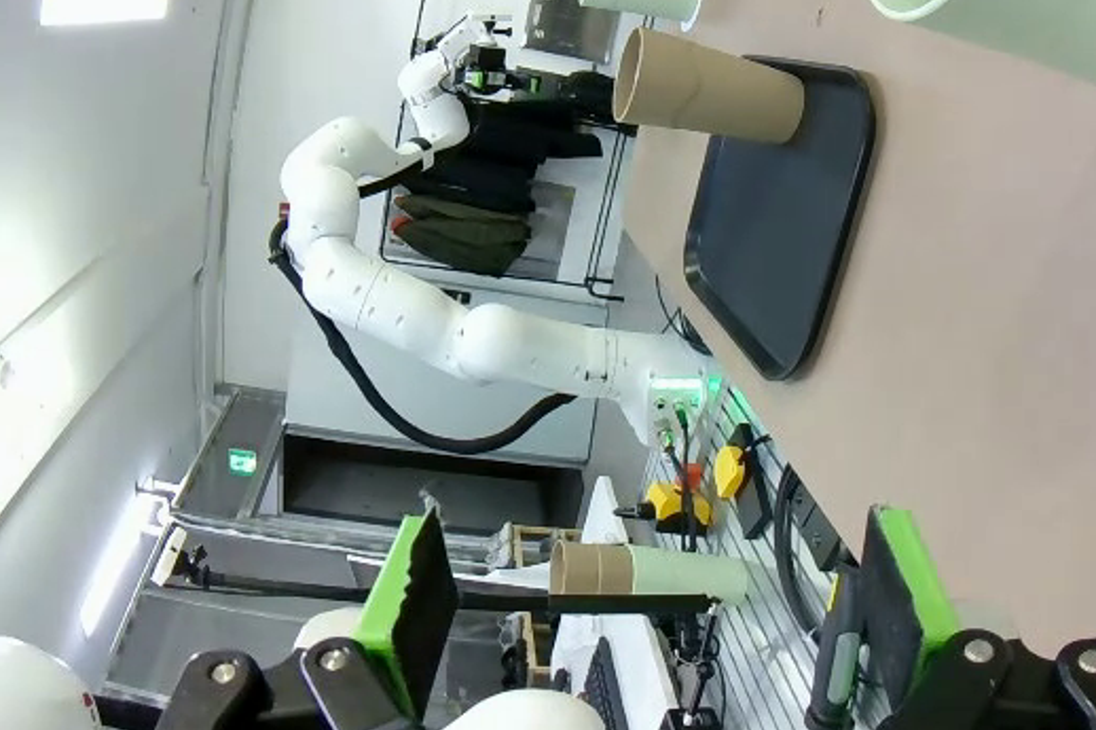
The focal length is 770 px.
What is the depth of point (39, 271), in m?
2.066
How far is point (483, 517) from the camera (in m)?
5.376
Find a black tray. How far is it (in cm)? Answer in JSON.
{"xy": [775, 206], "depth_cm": 69.7}
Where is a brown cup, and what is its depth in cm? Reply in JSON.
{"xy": [678, 83], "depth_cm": 62.0}
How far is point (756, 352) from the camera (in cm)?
67.9
